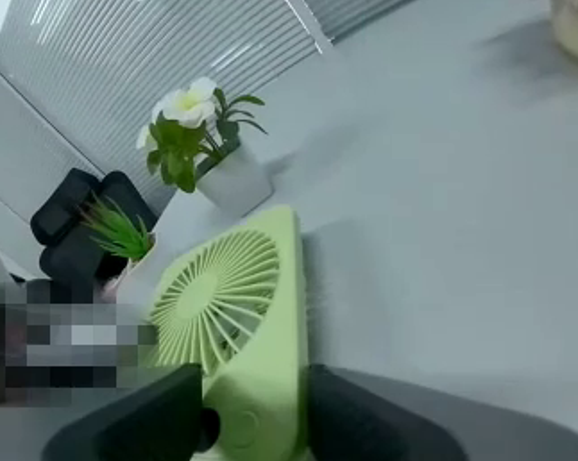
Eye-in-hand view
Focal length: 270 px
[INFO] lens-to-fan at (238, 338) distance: 110 mm
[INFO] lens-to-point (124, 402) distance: 59 mm
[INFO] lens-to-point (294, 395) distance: 88 mm
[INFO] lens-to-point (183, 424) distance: 78 mm
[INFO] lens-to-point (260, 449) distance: 78 mm
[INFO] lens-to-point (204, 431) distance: 90 mm
